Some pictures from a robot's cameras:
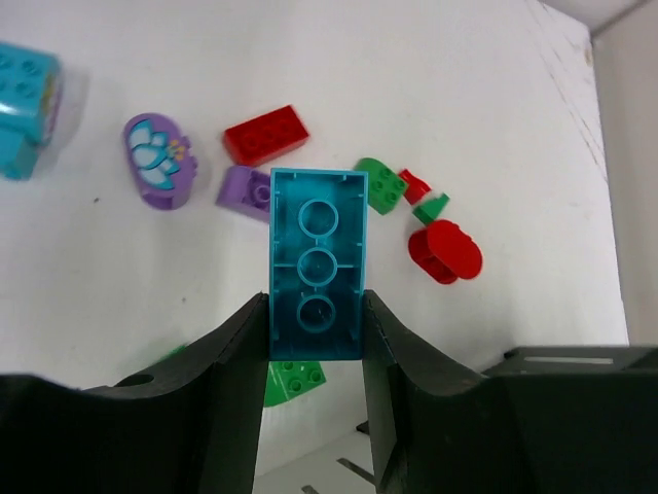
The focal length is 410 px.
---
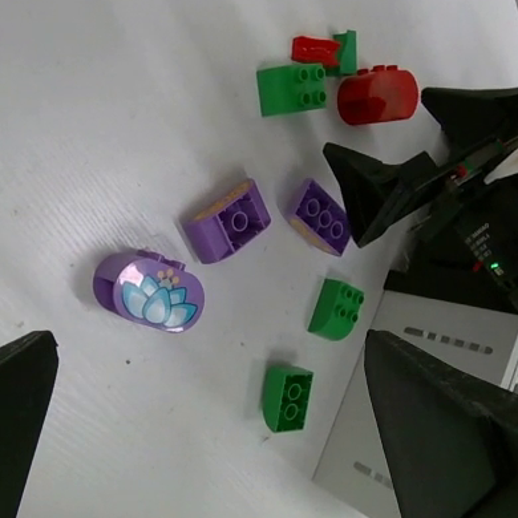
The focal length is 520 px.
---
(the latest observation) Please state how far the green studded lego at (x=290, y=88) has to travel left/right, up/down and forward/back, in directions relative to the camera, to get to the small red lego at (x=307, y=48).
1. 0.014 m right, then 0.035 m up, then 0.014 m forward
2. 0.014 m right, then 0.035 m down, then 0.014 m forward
1
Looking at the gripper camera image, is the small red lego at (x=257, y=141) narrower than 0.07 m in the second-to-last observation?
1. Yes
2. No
1
